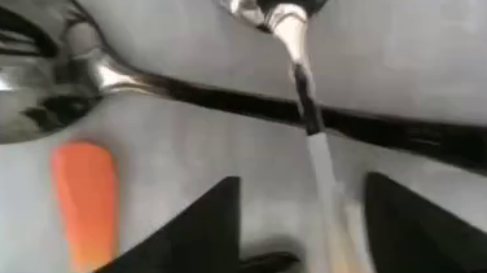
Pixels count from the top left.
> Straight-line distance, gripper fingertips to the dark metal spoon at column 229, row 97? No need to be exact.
Estimated at 3 cm.
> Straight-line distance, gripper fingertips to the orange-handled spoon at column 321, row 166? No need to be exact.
Estimated at 1 cm.
